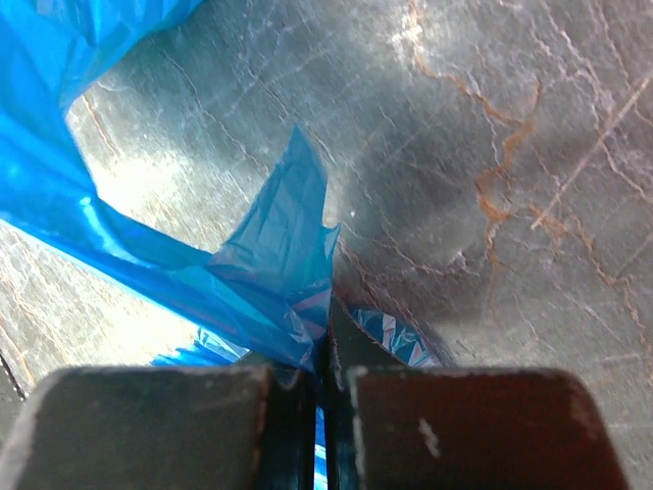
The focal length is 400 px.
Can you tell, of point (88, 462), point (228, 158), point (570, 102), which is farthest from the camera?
point (228, 158)

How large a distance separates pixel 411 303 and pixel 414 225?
0.095 feet

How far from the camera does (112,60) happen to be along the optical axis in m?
0.15

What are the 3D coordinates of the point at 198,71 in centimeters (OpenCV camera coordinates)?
(-4.6, -6.4, 14.6)

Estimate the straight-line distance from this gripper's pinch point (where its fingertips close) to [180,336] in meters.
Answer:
0.08

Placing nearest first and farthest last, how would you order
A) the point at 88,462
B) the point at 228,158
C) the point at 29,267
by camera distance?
the point at 88,462 < the point at 228,158 < the point at 29,267

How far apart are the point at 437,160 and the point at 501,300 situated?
5.1cm

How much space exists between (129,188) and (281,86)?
0.279ft

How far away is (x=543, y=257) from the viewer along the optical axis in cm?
12.3

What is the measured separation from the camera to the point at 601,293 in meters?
0.12

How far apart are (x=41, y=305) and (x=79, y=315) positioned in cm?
2.9

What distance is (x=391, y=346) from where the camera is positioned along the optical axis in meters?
0.15

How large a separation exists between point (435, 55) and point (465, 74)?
0.42 inches

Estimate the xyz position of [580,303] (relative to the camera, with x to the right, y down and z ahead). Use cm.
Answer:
(8.0, 1.8, 12.4)

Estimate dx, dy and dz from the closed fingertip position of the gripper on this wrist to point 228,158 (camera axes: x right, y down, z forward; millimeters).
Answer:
(-35, -51, 3)

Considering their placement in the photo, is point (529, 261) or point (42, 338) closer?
point (529, 261)

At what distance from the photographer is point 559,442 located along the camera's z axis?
3.0cm

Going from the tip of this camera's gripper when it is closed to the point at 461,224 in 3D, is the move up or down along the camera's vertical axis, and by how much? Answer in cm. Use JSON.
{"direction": "up", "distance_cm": 2.5}

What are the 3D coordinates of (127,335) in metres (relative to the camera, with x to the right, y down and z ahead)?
(-0.101, 0.045, 0.202)

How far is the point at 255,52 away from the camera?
0.14 metres

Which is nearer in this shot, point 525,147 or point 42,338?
point 525,147

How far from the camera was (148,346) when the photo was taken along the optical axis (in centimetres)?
19.9

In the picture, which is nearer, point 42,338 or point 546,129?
point 546,129

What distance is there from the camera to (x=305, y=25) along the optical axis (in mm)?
128

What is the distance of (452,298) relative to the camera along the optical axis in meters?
0.14

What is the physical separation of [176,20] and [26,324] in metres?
0.20

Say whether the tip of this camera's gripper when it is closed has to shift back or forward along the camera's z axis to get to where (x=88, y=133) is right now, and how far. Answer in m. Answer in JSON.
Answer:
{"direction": "forward", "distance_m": 0.023}
